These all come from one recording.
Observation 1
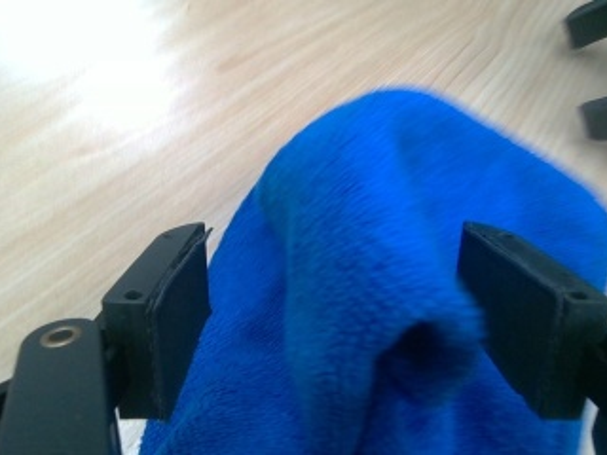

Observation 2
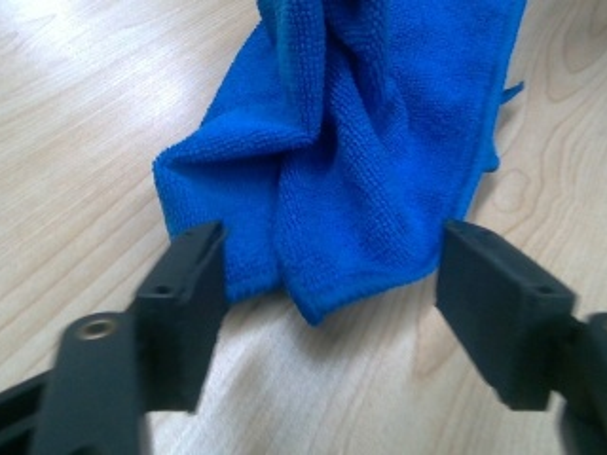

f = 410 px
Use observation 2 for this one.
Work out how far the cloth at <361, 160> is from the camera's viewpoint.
127 mm
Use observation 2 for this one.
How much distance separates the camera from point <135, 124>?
192 mm
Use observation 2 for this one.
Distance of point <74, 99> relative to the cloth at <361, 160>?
160 mm
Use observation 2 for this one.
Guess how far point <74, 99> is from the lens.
203 mm
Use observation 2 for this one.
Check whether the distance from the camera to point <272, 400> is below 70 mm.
no
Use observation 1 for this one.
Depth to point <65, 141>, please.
188 mm
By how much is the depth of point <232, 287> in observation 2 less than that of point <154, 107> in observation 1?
72 mm
